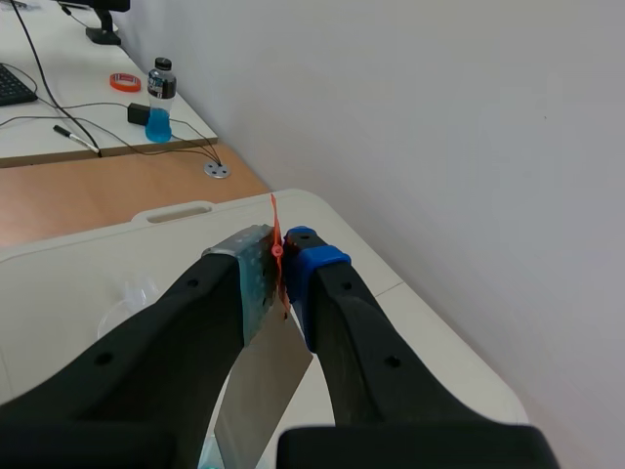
Depth to the spot at (230, 106), please.
43.8 inches.
Depth to the spot at (546, 243), please.
23.8 inches.
Depth to the spot at (341, 360), please.
3.1 inches.
Depth to the spot at (472, 267), please.
27.8 inches.
Depth to the spot at (340, 328), please.
3.1 inches.
Depth to the spot at (201, 169), please.
41.4 inches.
